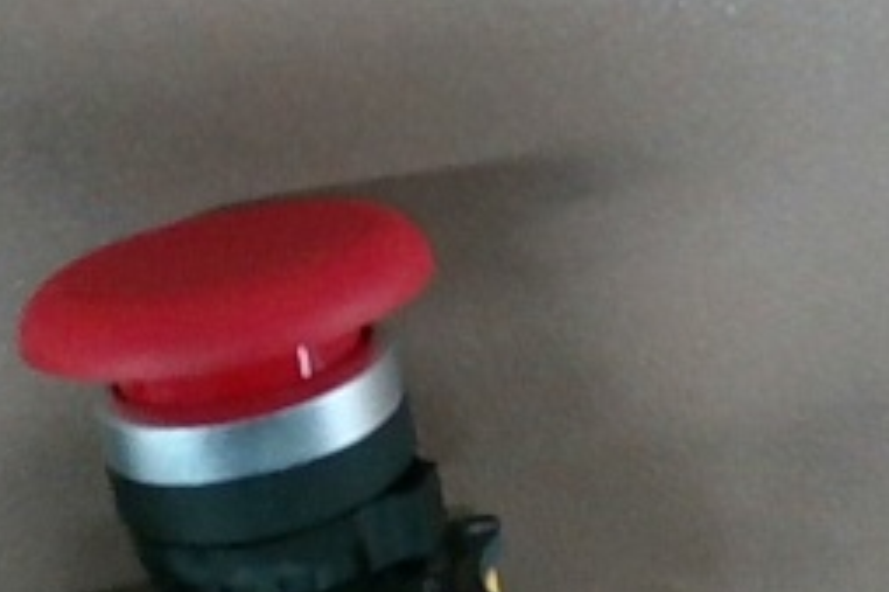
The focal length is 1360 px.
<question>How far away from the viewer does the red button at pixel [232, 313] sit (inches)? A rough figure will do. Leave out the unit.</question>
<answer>5</answer>
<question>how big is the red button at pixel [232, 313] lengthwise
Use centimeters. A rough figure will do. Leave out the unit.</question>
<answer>4</answer>
